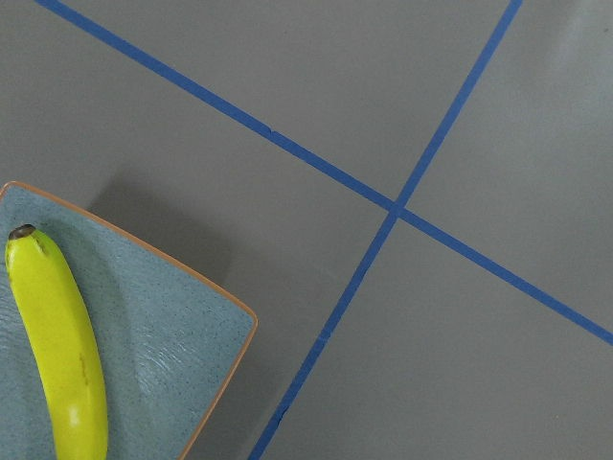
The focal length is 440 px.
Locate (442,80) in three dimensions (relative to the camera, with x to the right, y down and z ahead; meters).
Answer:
(0.125, -0.139, 0.406)

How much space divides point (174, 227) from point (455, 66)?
0.292m

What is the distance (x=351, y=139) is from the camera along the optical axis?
0.401 metres

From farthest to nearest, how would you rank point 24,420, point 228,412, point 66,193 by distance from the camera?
point 228,412
point 66,193
point 24,420

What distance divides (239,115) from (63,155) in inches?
6.00

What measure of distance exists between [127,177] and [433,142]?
274 mm

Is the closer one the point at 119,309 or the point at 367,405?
the point at 119,309

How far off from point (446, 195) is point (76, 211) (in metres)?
0.313

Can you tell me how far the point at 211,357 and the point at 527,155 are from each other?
33.9 centimetres

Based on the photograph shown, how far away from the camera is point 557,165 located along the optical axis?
0.425 meters

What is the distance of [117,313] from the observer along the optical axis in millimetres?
340

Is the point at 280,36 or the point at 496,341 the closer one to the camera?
the point at 280,36

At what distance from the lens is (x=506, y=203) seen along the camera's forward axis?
42.2 centimetres

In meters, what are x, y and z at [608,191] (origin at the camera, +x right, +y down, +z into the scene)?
(0.296, -0.040, 0.433)

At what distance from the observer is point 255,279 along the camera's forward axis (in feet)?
1.316

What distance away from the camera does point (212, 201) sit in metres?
0.392

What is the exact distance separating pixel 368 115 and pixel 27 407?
0.359m

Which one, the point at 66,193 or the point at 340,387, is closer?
the point at 66,193

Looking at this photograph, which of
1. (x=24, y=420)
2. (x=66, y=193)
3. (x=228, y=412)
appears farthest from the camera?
(x=228, y=412)

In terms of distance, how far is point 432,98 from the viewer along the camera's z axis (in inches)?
16.01

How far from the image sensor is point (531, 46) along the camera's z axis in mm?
413

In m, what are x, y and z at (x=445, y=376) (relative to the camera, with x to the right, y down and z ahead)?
(0.135, 0.139, 0.429)

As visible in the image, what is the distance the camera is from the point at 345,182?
1.324 feet
